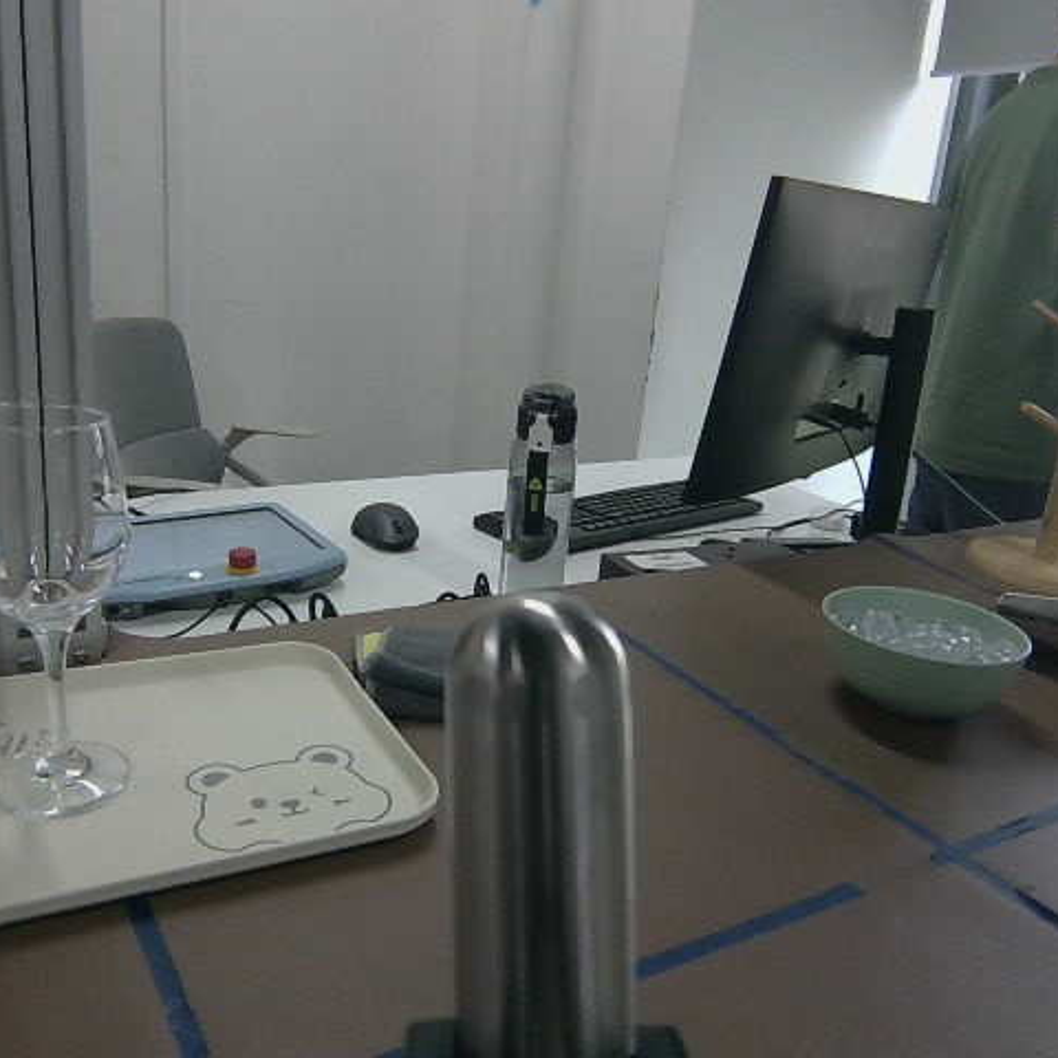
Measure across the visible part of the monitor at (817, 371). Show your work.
Physical size ≈ 31.7 cm
Edges: (797, 477), (853, 190)
Apparent size = √((853 − 797)² + (477 − 190)²) = 292 px
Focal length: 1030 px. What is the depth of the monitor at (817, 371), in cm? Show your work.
Depth = focal length × physical size / apparent size = 1030 × 31.7 / 292 = 111.8 cm
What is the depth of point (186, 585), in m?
1.026
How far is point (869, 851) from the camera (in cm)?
53.9
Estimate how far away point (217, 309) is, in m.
2.588
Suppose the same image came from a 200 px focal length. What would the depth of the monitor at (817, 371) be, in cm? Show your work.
Depth = focal length × physical size / apparent size = 200 × 31.7 / 292 = 21.7 cm
